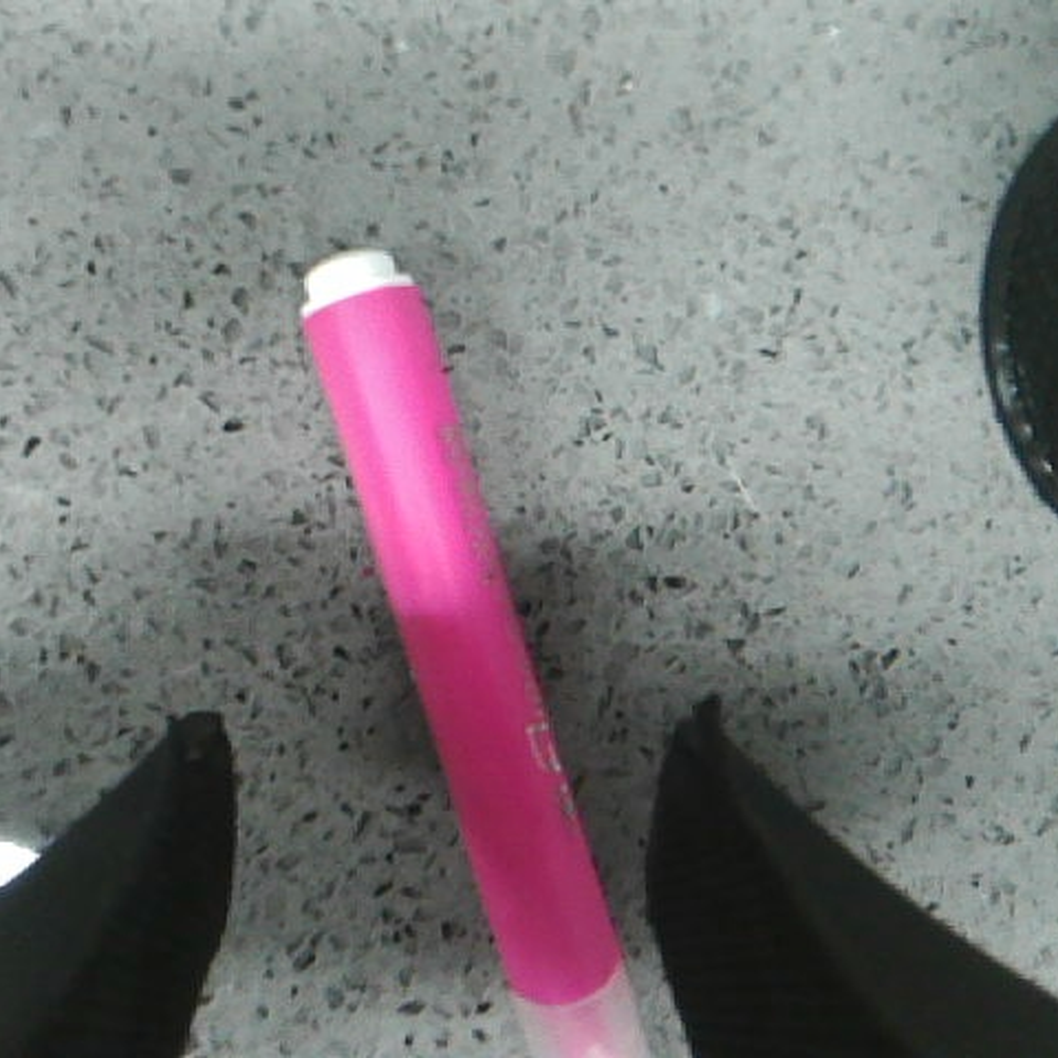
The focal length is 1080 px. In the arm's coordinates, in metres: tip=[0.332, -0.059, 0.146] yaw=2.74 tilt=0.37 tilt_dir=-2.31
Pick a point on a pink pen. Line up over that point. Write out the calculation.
Pink pen: at (468, 662)
Where the gripper would land: (426, 742)
Error right in the picture ≈ 0.004 m
Error up in the picture ≈ 0.010 m
Picture right, in the arm's axes = (cos(yaw), sin(yaw)) = (cos(2.74), sin(2.74)) = (-0.920, 0.391)
Picture up, in the arm's axes = (-sin(yaw), cos(yaw)) = (-0.391, -0.920)
Move = error right × picture right + error up × picture up = 0.004 × (-0.920, 0.391) + 0.010 × (-0.391, -0.920) = (-0.008, -0.008) m
New position = tip + move = (0.332, -0.059) + (-0.008, -0.008) = (0.324, -0.067) m
Distance to move = √((-0.008)² + (-0.008)²) = 0.011 m
Lined up before moving (within 0.02 m)? 0.011 < 0.02, so yes
